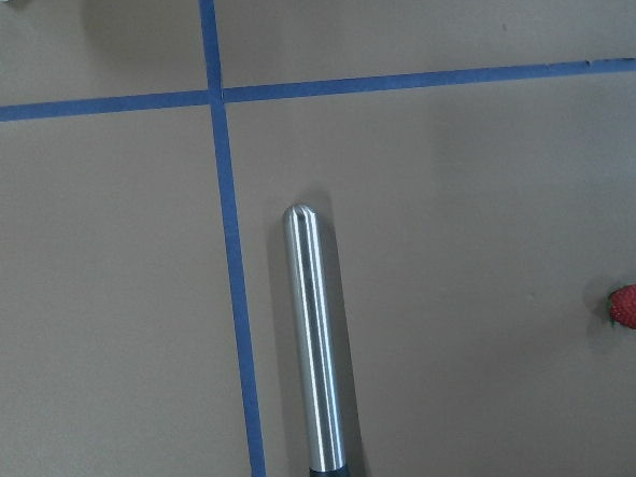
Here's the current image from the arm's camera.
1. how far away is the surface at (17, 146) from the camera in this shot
32.7 centimetres
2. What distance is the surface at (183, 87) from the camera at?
33.5 centimetres
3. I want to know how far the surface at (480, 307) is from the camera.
35.0 centimetres
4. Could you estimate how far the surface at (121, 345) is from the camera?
33.1 centimetres
